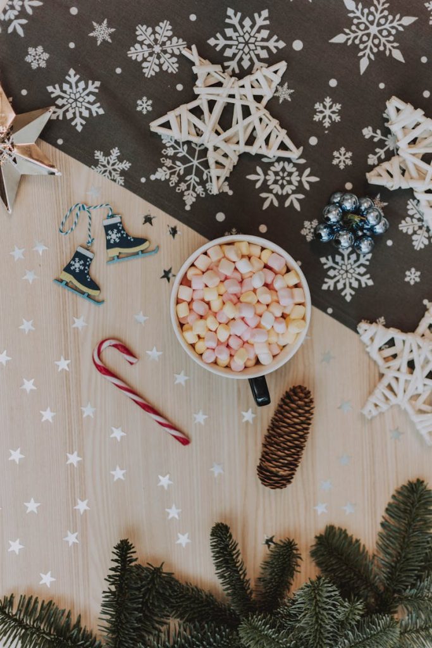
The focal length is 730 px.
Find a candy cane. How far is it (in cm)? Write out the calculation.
Pixel: (131, 390)
Edge pixels: (98, 344), (181, 443)
Size in the image = √((181 − 98)² + (443 − 344)²) = 129 px
Physical size ≈ 10.7 cm
Distance from the camera = focal length × physical size / size in the image = 730 × 10.7 / 129 = 60.6 cm
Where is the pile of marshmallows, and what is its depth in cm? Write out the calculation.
Pixel: (240, 305)
Edge pixels: (178, 312), (303, 298)
Size in the image = √((303 − 178)² + (312 − 298)²) = 126 px
Physical size ≈ 9.9 cm
Distance from the camera = focal length × physical size / size in the image = 730 × 9.9 / 126 = 57.4 cm
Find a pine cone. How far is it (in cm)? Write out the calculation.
Pixel: (286, 438)
Edge pixels: (271, 487), (302, 386)
Size in the image = √((302 − 271)² + (487 − 386)²) = 106 px
Physical size ≈ 8.7 cm
Distance from the camera = focal length × physical size / size in the image = 730 × 8.7 / 106 = 59.9 cm
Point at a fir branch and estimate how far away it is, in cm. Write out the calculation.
Pixel: (231, 569)
Edge pixels: (216, 523), (245, 614)
Size in the image = √((245 − 216)² + (614 − 523)²) = 96 px
Physical size ≈ 7.8 cm
Distance from the camera = focal length × physical size / size in the image = 730 × 7.8 / 96 = 59.3 cm
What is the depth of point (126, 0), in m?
0.601
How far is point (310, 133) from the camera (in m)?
0.608
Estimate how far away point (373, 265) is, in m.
0.615
